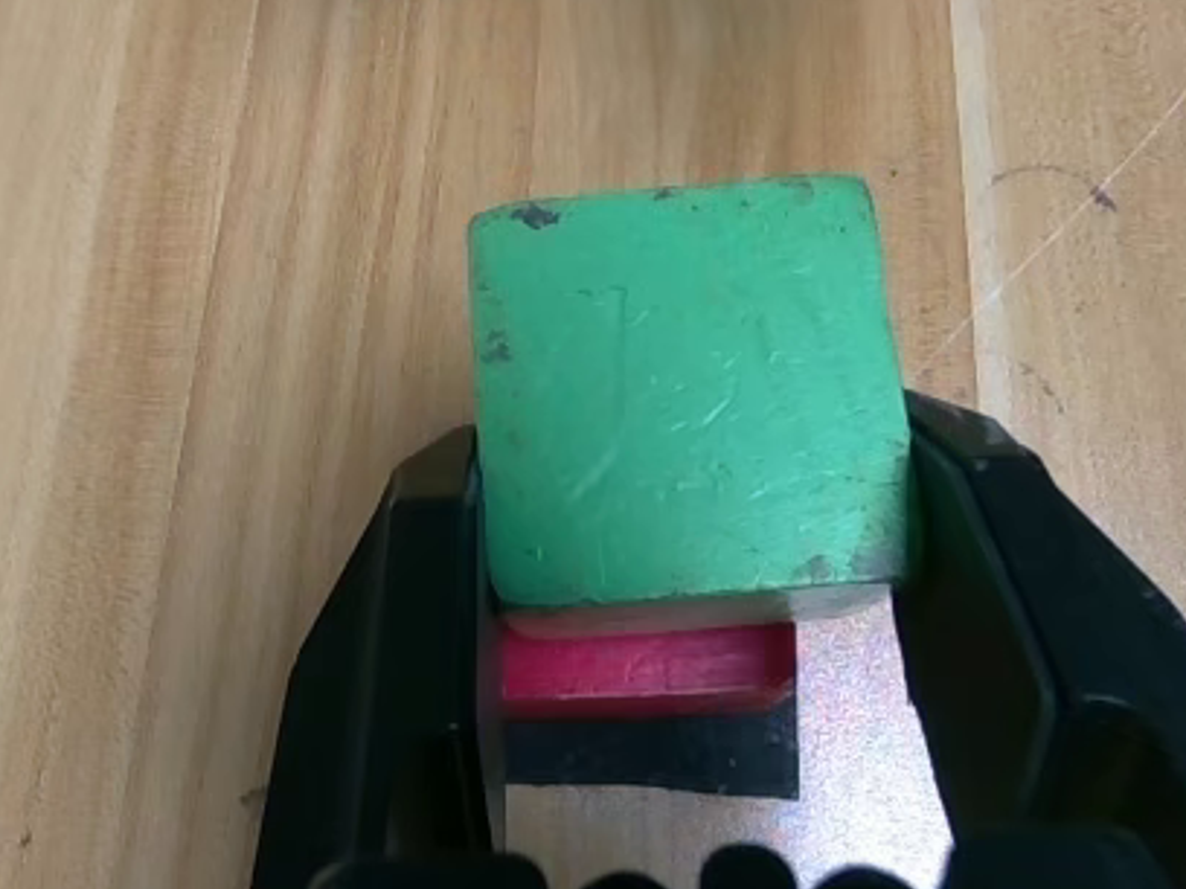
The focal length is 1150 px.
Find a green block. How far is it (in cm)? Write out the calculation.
Location: (690, 405)
Edge pixels: (477, 424), (900, 388)
Size in the image = sqrt((900 - 477)^2 + (424 - 388)^2) = 425 px
Actual size ≈ 4.1 cm
Distance = focal length * actual size / size in the image = 1150 * 4.1 / 425 = 11.1 cm
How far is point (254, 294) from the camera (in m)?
0.212
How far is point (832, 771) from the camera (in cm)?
18.1
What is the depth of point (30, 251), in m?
0.215
